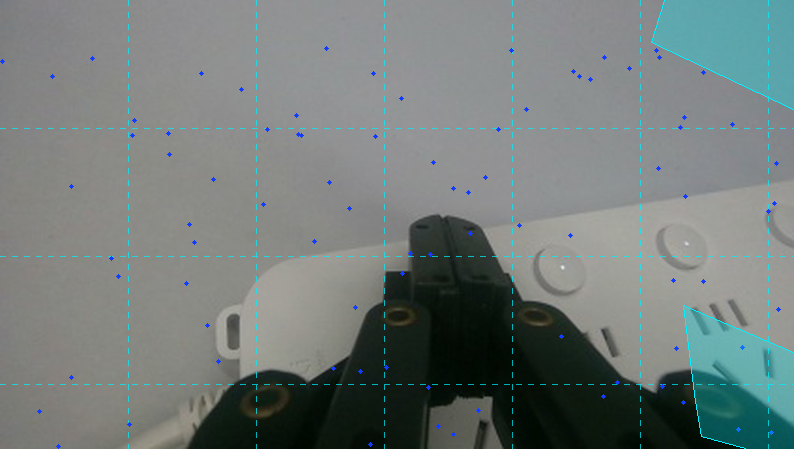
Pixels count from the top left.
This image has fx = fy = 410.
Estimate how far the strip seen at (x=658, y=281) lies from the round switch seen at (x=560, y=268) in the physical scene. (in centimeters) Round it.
3 centimetres
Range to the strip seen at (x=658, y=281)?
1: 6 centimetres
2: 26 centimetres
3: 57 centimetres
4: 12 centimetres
4
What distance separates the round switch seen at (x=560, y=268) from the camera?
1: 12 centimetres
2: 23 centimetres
1
